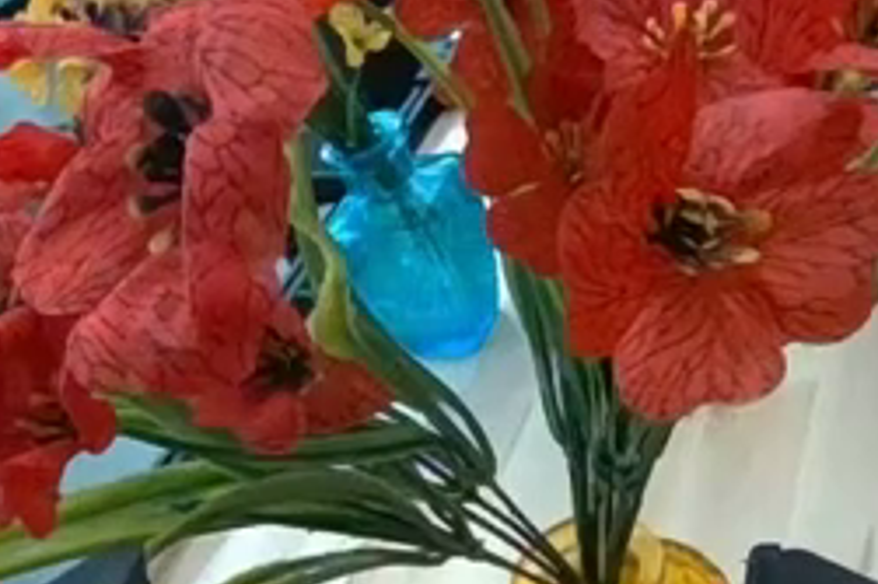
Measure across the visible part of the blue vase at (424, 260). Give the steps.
Physical size ≈ 12.6 cm
Opposite edges: (371, 138), (467, 356)
Size in pixels = sqrt((467 - 371)^2 + (356 - 138)^2) = 238 px
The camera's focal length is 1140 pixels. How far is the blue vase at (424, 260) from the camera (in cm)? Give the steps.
Distance from the camera = focal length * physical size / size in pixels = 1140 * 12.6 / 238 = 60.4 cm
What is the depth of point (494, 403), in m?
0.565
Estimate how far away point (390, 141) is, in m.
0.562
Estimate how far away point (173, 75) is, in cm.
10.3
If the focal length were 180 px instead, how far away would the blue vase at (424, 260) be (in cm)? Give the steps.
Distance from the camera = focal length * physical size / size in pixels = 180 * 12.6 / 238 = 9.5 cm
